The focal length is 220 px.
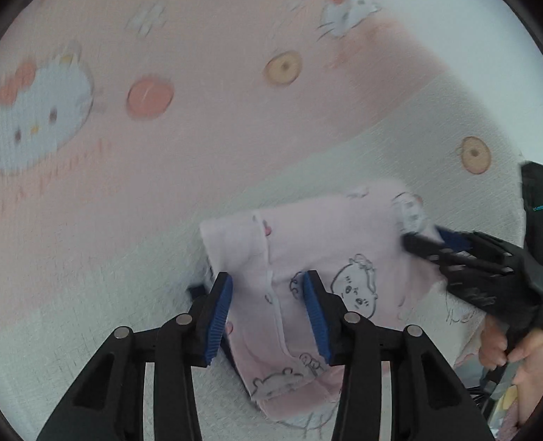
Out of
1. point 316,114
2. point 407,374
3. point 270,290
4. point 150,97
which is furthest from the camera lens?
point 316,114

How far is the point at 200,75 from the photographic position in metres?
0.233

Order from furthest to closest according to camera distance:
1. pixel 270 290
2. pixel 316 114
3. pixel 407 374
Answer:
pixel 316 114, pixel 270 290, pixel 407 374

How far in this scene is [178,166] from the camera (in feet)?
0.727

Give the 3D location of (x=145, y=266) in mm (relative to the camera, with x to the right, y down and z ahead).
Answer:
(-109, 40, 162)

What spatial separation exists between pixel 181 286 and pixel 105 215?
0.350 feet

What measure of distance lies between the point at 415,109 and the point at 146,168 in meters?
0.404

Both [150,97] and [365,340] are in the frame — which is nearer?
[365,340]

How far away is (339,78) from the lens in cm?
31.5

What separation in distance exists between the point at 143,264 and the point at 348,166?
0.295m

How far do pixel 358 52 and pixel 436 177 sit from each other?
0.855 ft

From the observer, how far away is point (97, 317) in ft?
0.403

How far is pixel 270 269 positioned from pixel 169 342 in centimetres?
8.3

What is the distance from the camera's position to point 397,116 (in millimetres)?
293

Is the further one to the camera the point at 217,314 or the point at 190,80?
the point at 190,80

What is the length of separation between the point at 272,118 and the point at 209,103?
94mm

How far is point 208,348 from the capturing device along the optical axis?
0.220ft

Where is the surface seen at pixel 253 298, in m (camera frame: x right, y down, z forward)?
(-0.011, 0.049, 0.128)

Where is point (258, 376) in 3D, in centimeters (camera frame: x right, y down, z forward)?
(-0.8, 9.7, 10.9)

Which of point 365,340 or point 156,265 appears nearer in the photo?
point 365,340

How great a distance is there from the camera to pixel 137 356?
5.9 cm

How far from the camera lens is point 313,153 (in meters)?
0.297

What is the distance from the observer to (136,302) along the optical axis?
0.473ft
